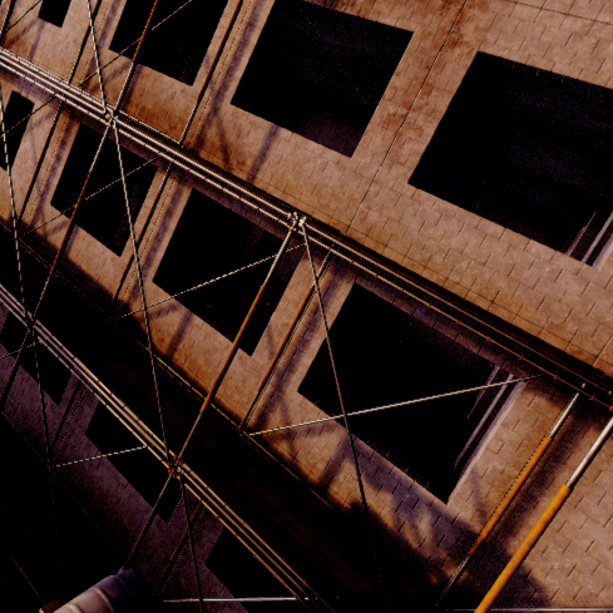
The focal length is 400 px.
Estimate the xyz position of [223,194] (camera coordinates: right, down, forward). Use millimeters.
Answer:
(-1616, -2213, 7804)

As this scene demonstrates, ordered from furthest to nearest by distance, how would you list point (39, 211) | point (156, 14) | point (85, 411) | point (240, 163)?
point (39, 211) > point (85, 411) > point (240, 163) > point (156, 14)

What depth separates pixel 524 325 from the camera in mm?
5584

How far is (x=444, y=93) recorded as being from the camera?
5.92 metres

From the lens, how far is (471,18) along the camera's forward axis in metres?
5.70

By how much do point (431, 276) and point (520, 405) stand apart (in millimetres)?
2199

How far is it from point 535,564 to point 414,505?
1710 millimetres

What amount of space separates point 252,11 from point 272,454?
8.27 metres

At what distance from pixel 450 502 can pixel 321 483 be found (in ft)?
6.91

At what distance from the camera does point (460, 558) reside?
6.10 meters

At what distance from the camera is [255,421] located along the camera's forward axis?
25.0 feet

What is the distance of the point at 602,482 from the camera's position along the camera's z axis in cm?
527

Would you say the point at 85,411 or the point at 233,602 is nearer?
the point at 233,602

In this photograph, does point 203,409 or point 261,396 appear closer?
point 203,409

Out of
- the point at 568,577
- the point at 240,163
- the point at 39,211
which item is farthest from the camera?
the point at 39,211

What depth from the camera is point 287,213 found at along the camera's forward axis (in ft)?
17.1

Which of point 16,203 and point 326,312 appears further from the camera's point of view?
point 16,203

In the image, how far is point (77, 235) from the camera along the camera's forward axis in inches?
382

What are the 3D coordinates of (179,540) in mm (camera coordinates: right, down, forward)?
(-2500, 4622, 8470)

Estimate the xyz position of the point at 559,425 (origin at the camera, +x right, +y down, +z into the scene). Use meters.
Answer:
(3.31, 1.54, 5.23)

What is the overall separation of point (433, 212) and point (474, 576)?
5370 mm

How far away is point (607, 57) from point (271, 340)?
658 cm

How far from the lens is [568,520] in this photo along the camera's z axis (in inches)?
215
